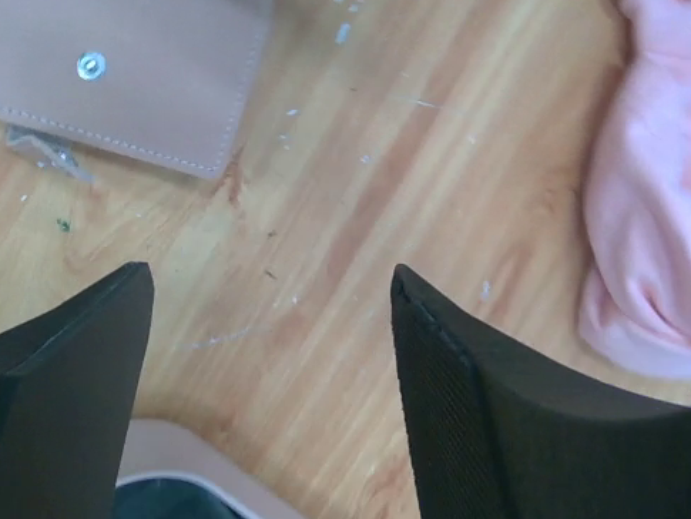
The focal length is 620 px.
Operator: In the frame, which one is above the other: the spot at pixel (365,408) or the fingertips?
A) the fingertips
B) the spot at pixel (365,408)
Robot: A) the fingertips
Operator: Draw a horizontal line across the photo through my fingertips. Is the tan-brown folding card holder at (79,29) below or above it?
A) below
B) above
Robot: B) above
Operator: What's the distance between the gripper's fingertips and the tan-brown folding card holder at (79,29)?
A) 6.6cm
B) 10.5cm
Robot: B) 10.5cm
